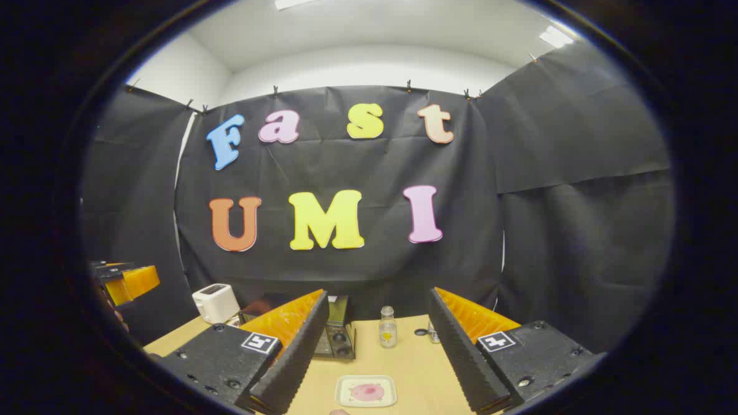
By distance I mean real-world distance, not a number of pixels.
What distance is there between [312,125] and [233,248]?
0.858 m

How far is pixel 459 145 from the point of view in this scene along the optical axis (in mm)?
990

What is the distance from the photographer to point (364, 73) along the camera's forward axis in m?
1.197

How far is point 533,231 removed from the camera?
0.683m

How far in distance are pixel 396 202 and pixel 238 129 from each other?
40.99 inches

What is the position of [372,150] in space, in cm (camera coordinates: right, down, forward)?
(1.6, -33.3, 98.7)

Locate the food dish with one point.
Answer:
[366,391]

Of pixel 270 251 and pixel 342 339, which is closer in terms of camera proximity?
pixel 342 339

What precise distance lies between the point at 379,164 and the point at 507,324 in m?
0.967

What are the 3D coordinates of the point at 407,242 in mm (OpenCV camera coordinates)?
(182, 188, 917)

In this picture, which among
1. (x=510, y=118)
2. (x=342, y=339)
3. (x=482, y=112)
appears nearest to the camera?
(x=342, y=339)

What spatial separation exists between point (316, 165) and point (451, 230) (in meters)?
0.775

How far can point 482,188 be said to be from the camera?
3.159ft

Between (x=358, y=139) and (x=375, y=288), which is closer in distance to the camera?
(x=375, y=288)

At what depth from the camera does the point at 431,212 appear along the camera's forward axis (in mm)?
937

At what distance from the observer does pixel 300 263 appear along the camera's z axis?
0.878 metres

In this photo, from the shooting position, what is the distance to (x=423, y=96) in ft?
3.469

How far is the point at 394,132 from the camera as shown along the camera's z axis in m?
1.007
